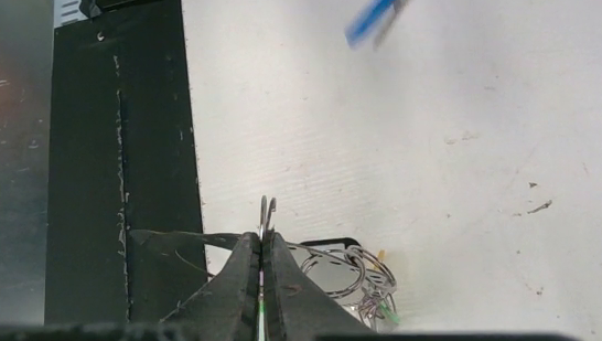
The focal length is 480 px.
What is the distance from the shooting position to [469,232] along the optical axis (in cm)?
32.3

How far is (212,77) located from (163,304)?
0.609ft

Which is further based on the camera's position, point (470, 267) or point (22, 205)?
point (22, 205)

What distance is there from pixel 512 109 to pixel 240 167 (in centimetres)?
20.1

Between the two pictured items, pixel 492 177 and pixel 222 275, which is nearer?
pixel 222 275

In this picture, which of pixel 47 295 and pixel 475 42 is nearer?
pixel 47 295

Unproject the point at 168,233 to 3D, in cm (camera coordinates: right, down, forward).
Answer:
(-9.9, 4.7, 34.6)

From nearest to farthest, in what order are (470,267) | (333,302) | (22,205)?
(333,302) → (470,267) → (22,205)

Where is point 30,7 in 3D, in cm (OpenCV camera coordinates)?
(-26.7, -16.1, 45.2)

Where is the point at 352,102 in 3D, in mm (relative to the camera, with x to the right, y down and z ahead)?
(38, -52, 371)

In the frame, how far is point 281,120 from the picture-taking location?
372 mm

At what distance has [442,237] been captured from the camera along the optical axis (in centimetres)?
32.4

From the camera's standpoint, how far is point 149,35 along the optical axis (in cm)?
42.0

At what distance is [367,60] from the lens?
38.2 cm

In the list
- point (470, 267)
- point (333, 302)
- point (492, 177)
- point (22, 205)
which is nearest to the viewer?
point (333, 302)

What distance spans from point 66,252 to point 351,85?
0.256 m

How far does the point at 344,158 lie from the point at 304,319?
278 mm

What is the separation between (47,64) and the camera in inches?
16.69

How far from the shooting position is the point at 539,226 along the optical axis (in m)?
0.318

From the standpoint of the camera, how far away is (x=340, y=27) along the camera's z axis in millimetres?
398

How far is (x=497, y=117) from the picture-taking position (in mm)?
351

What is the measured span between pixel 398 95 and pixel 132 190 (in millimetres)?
218

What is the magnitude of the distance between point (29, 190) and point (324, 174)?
0.245 m
